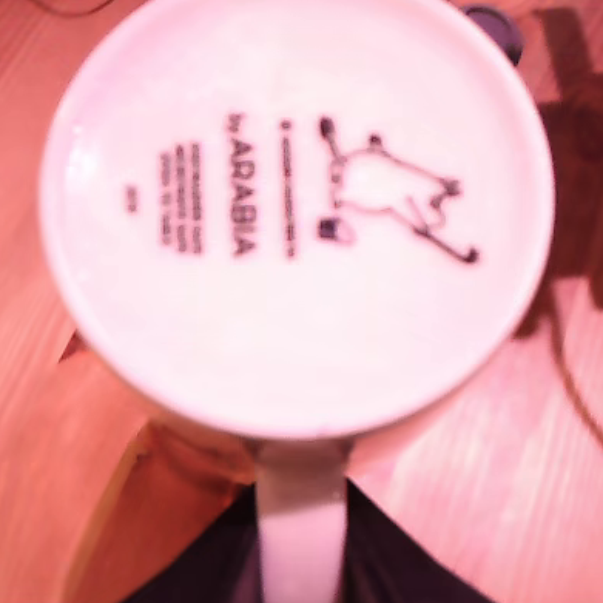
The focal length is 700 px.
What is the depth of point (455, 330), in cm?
9.4
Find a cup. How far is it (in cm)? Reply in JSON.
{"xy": [299, 184], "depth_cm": 9.9}
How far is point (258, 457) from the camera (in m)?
0.10
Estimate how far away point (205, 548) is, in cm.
10.2
